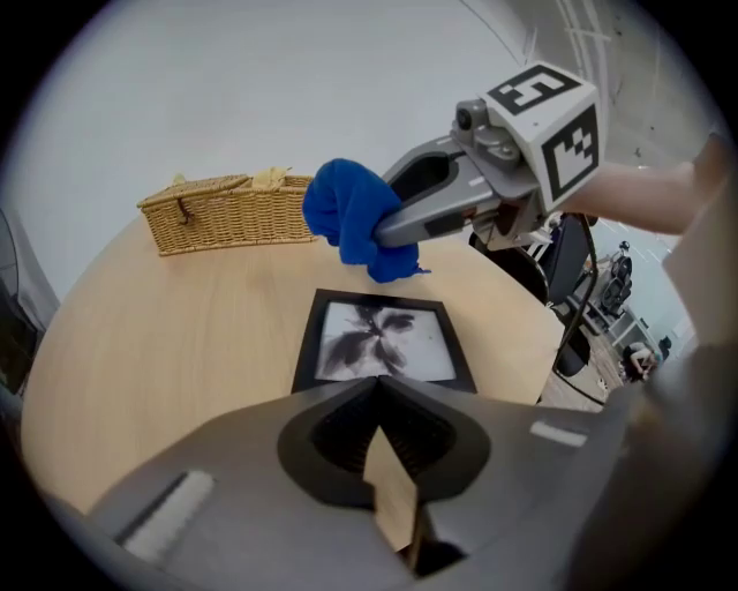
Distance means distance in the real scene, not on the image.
(1) Distance between pixel (340, 314) and pixel (301, 363) please
Solution: Around 61 mm.
(2) Which is nearer to the camera, would you say: pixel (255, 236) or pixel (340, 314)?
Solution: Pixel (340, 314).
(3) Where along the depth axis is pixel (469, 180), counting from the camera?
Solution: Around 97 mm.
